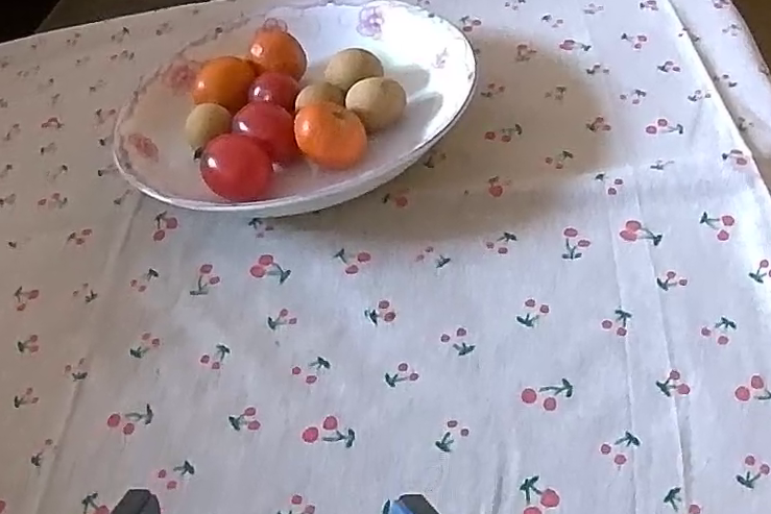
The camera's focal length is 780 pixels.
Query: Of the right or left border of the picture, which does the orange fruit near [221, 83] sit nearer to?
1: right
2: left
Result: 2
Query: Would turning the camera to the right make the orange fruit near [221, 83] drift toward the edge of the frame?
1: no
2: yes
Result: 2
